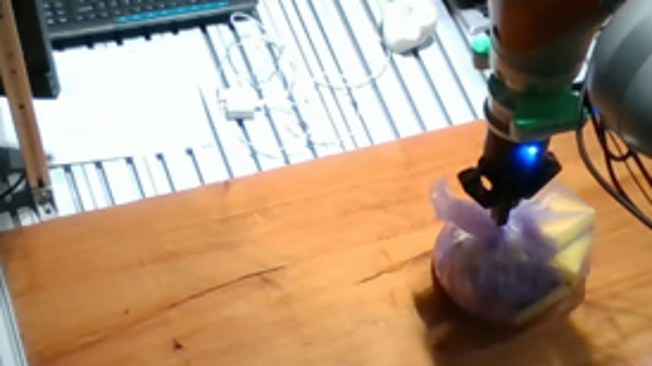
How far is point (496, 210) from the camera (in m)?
1.324
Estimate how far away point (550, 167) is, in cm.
128.6
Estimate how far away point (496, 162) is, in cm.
124.6
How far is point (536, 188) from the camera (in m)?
1.304
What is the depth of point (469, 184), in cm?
126.0
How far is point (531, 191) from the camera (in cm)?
130.6
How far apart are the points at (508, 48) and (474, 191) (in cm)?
21.7
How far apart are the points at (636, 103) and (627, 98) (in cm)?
1.2
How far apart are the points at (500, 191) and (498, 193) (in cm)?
0.6
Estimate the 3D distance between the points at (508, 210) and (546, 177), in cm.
6.7
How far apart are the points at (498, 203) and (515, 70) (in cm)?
22.8
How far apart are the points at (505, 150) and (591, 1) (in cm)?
23.0
